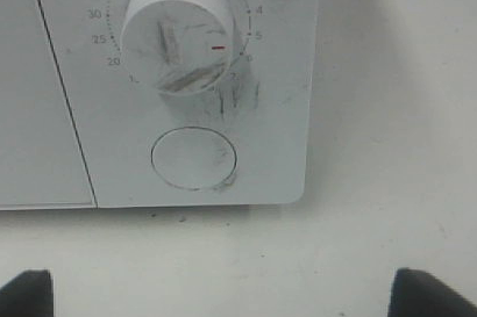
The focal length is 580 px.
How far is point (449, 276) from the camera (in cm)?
25.2
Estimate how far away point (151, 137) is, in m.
0.235
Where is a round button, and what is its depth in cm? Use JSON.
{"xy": [193, 159], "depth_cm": 24.2}
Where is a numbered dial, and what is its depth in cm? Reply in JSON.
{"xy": [178, 29], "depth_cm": 18.3}
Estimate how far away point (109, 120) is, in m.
0.229
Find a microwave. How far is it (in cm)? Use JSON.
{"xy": [54, 56], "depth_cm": 21.1}
